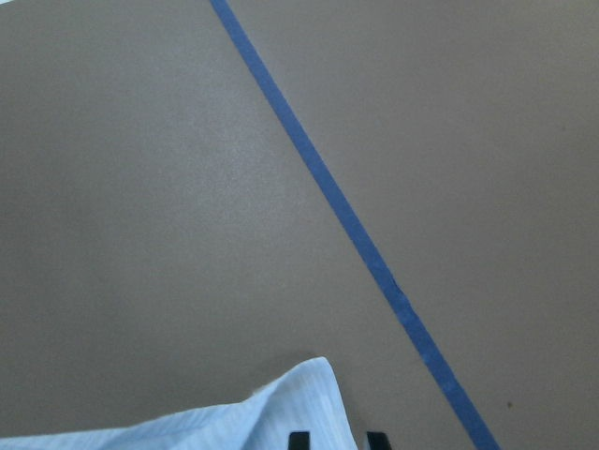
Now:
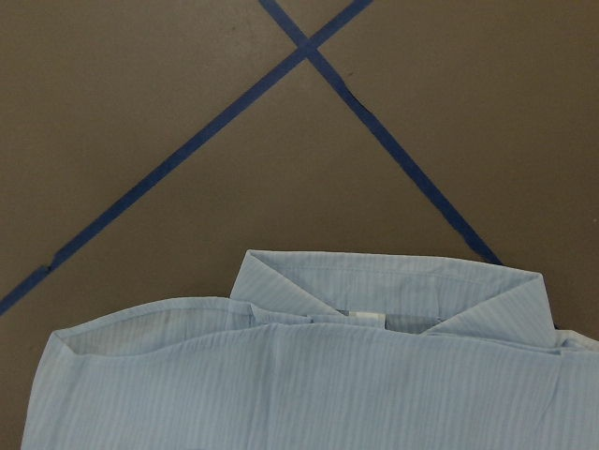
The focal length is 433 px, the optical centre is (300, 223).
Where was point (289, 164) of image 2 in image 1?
out of view
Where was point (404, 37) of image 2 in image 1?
out of view
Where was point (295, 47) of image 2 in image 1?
out of view
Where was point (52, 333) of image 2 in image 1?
out of view
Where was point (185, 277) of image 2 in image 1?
out of view
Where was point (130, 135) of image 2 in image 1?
out of view
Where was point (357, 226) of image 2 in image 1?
out of view
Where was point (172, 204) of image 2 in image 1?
out of view
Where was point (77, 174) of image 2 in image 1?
out of view
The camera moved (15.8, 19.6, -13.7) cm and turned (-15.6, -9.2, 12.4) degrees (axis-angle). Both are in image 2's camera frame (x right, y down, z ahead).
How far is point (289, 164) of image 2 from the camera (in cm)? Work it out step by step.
In image 1: out of view, so can't triangulate
Depth by eye ≈ 32.8 cm
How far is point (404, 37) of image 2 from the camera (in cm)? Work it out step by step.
In image 1: out of view, so can't triangulate
Depth by eye ≈ 32.6 cm
